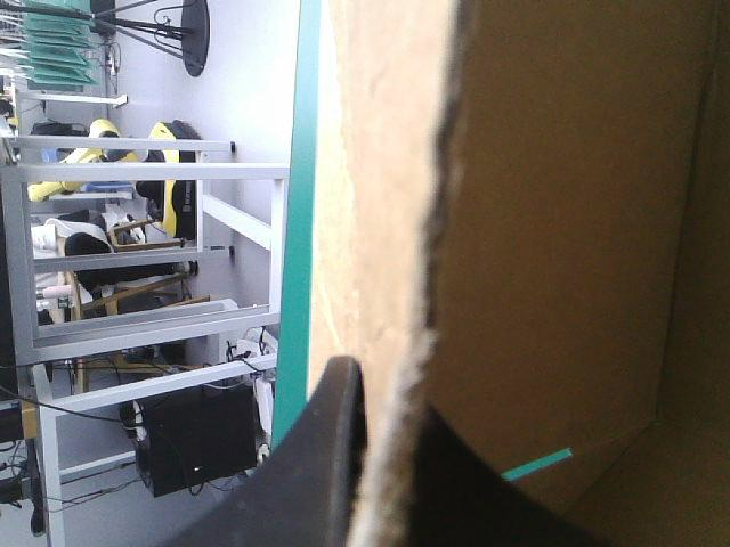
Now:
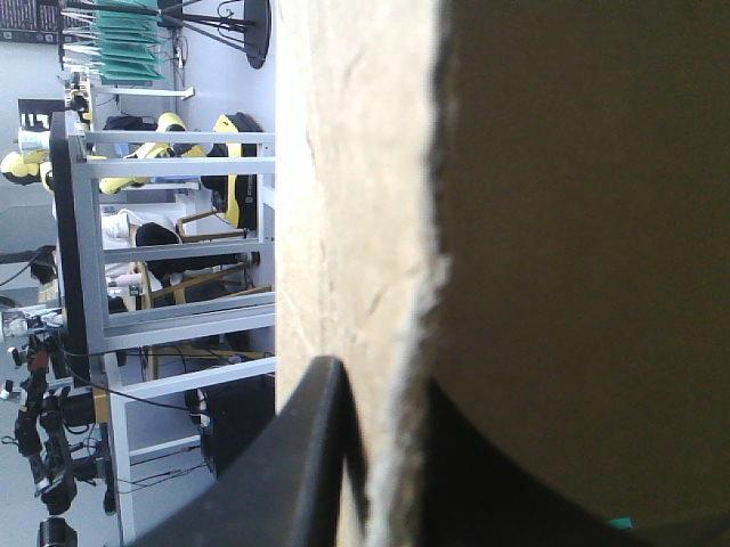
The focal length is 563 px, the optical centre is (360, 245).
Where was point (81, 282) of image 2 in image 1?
[10, 291]
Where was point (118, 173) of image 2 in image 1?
[49, 177]
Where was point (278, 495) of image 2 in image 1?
on the gripper
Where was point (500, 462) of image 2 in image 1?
on the gripper
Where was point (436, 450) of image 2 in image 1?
on the gripper
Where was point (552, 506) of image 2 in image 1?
on the gripper
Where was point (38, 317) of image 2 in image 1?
out of view
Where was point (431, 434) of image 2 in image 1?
on the gripper
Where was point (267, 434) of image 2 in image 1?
on the gripper
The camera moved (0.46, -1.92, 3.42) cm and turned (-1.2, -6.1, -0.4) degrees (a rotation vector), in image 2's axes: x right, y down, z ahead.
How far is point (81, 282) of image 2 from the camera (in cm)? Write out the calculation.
In image 1: (10, 291)
Lens distortion: small
Corrected for the turn = (10, 291) rotated by (1.2, 6.1, 0.4) degrees = (88, 275)
Parallax in x = 88 - 81 = 7 px, too small to triangulate
Depth by eye ~ 140.1 cm
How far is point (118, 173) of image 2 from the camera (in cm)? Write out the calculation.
In image 1: (49, 177)
Lens distortion: small
Corrected for the turn = (49, 177) rotated by (1.2, 6.1, 0.4) degrees = (123, 167)
Parallax in y = 167 - 173 = -6 px, too small to triangulate
Depth by eye ~ 143.9 cm
